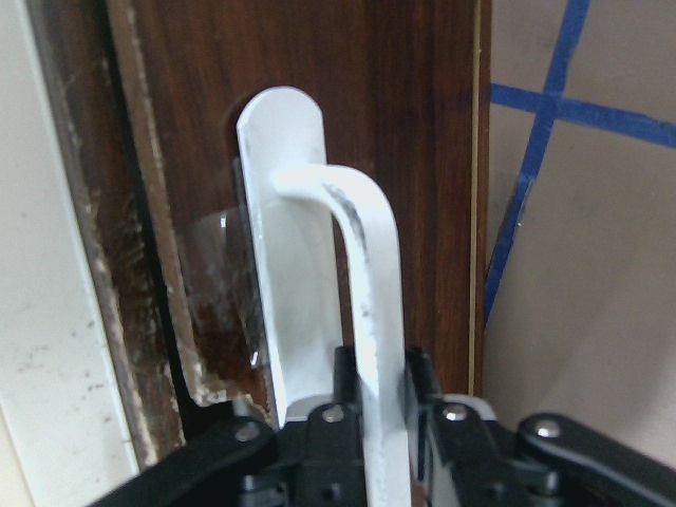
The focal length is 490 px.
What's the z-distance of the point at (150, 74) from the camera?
117 mm
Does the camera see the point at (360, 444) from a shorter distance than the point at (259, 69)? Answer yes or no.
Yes
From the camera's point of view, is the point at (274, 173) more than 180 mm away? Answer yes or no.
No
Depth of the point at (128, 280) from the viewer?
139 mm
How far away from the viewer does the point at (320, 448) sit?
94 mm
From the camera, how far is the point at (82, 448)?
147 mm
